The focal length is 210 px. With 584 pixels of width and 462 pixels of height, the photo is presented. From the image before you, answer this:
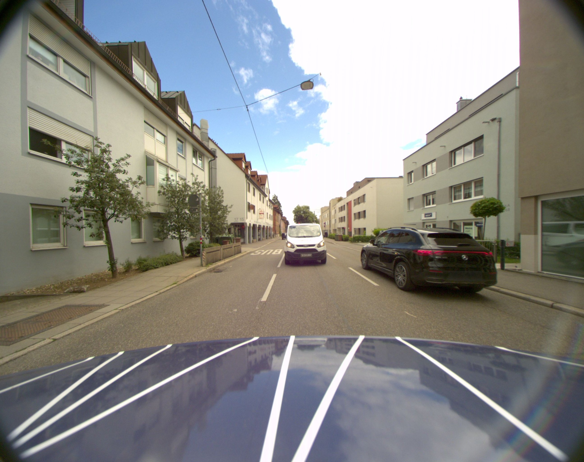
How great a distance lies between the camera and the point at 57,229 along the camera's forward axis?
681 cm

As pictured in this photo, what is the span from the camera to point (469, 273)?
3.58 meters

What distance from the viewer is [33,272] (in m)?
6.11

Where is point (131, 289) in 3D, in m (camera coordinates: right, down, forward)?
(-5.02, 1.75, 6.35)

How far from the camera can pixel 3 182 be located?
5.49 meters

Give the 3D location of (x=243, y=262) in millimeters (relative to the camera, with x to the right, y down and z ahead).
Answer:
(-2897, 1714, 12064)

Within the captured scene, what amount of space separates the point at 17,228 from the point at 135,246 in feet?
14.0

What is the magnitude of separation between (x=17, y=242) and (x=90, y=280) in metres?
2.30

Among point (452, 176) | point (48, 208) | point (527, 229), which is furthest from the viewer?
point (452, 176)

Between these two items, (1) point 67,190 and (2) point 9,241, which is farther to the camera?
(1) point 67,190

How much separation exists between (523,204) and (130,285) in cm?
1349

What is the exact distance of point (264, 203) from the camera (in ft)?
134

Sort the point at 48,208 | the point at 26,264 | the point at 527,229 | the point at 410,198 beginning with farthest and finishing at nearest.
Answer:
1. the point at 410,198
2. the point at 527,229
3. the point at 48,208
4. the point at 26,264

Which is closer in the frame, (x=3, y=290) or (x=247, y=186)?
(x=3, y=290)

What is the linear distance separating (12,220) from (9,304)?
2.26 meters

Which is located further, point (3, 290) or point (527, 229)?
point (527, 229)

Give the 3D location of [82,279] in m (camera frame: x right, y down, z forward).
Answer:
(-7.69, 1.70, 7.50)

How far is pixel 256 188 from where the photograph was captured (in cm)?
3368

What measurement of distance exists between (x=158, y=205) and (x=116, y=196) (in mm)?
4509

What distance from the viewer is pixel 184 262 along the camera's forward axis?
11.2m

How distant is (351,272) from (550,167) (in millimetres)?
6861

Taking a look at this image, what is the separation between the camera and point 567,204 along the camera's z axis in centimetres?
665

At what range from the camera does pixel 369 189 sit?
3364 cm
